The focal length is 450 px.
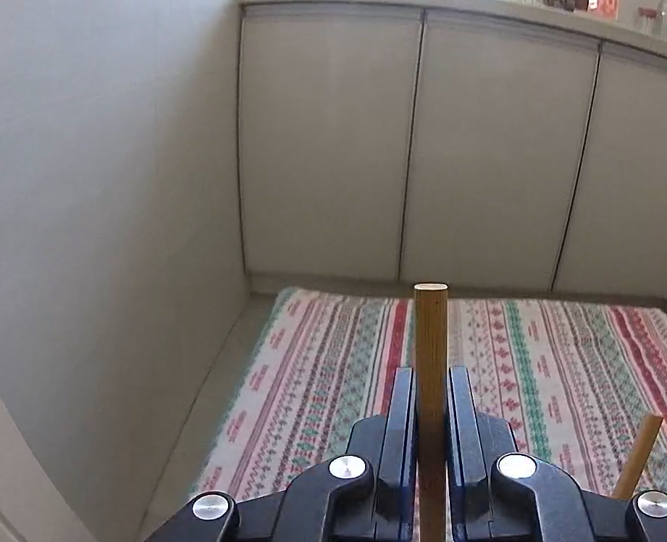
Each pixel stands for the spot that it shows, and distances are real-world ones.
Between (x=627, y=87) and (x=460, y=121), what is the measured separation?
41.0 cm

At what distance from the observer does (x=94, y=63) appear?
1.499 ft

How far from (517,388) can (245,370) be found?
29.6 centimetres

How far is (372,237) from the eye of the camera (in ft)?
3.506

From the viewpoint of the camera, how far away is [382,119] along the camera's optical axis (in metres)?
0.933

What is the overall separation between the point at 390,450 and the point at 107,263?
1.908 ft

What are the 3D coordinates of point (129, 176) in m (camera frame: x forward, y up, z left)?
(0.595, 0.133, 0.303)

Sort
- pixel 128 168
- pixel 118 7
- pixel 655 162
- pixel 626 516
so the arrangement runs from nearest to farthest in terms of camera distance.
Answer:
pixel 626 516 → pixel 118 7 → pixel 128 168 → pixel 655 162

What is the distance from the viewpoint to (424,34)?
833 mm

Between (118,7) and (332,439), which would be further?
(118,7)

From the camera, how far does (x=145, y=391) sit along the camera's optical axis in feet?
2.182

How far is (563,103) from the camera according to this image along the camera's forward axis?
84.4 centimetres

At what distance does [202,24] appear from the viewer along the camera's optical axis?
0.717 metres

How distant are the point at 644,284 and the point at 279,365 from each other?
1.051 m

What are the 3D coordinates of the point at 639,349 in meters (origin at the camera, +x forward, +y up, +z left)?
(0.474, -0.107, -0.391)

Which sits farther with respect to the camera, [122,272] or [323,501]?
[122,272]

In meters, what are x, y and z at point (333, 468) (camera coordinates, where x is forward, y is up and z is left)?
(0.077, -0.036, 0.001)

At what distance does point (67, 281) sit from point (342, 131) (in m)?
0.674

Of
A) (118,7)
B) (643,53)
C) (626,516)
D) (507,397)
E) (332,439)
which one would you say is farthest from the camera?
(643,53)

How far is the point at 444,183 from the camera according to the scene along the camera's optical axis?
3.209ft

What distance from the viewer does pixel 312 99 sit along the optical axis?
0.937m

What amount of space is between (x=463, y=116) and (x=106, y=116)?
0.715 m

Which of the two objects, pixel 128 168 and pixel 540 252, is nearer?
pixel 128 168
